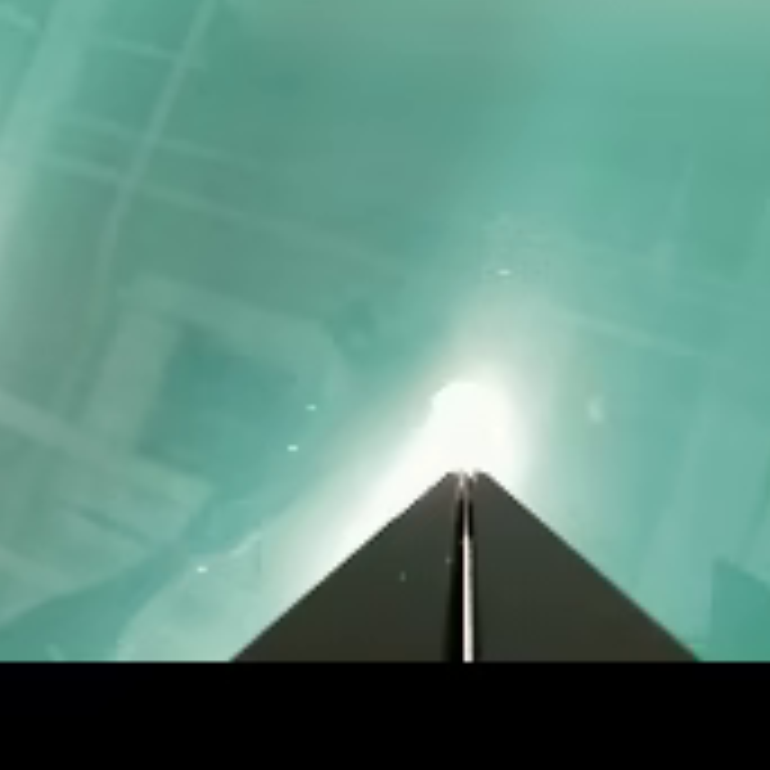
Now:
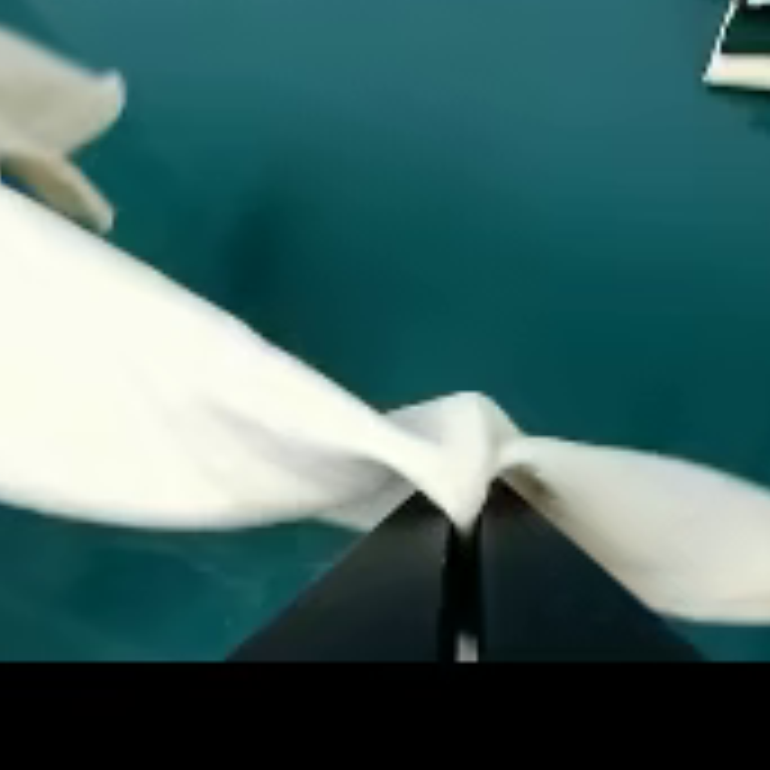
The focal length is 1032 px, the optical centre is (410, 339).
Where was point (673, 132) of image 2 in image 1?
out of view
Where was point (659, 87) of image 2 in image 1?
out of view
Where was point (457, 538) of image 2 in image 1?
on the gripper
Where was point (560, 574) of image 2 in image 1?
on the gripper
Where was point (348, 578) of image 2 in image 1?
on the gripper
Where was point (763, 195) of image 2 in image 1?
out of view
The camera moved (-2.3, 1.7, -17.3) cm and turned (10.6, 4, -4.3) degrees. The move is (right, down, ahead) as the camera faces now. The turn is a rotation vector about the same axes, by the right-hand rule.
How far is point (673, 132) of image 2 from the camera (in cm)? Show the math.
Match in image 1: out of view, so can't triangulate
Depth ≈ 62.0 cm
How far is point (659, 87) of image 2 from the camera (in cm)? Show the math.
Match in image 1: out of view, so can't triangulate
Depth ≈ 63.6 cm
